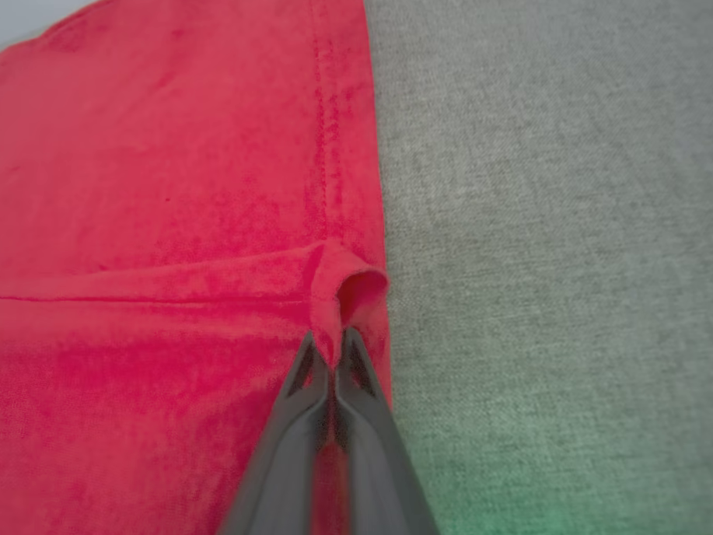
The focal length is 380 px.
the spot at pixel <283, 17>/the spot at pixel <166, 354> closer to camera: The spot at pixel <166, 354>
the spot at pixel <281, 254>/the spot at pixel <65, 114> closer to camera: The spot at pixel <281, 254>
the spot at pixel <386, 333>/the spot at pixel <456, 22> closer to camera: The spot at pixel <386, 333>
the spot at pixel <498, 315> range from camera: 10 cm
the spot at pixel <498, 315> distance from the spot at pixel <456, 22>: 12 cm
